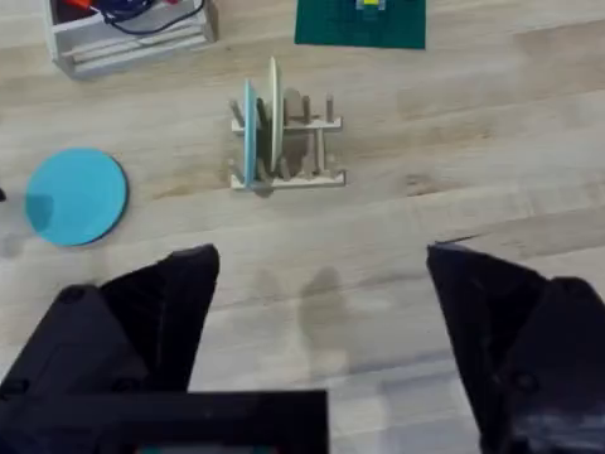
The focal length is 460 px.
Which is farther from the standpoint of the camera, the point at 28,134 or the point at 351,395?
the point at 28,134

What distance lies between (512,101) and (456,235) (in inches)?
7.00

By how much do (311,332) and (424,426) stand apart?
5.84 inches

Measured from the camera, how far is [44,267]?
20.72 inches

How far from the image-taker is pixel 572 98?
532mm

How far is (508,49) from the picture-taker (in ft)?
1.800

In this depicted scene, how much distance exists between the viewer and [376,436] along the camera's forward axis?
0.470 m

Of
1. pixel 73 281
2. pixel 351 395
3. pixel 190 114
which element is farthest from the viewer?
pixel 190 114

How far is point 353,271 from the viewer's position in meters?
0.506

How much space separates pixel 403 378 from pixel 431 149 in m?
0.257

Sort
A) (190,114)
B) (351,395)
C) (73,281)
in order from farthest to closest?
(190,114)
(73,281)
(351,395)

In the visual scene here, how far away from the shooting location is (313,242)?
51.5 centimetres

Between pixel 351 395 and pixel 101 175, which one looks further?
pixel 101 175

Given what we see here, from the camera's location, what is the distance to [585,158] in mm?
516

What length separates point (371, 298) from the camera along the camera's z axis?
49.9 centimetres

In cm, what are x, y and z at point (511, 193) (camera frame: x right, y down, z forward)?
(23.6, -3.8, 51.3)

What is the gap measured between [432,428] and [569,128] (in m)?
0.371

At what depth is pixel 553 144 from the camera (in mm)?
522

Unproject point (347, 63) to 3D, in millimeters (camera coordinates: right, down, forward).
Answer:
(55, -199, 557)

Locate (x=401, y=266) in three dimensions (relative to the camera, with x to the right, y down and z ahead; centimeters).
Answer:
(10.9, 4.4, 50.4)

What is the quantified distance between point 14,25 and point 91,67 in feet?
0.426

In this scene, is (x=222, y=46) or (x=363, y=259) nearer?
(x=363, y=259)

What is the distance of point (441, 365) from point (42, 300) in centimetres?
43.8
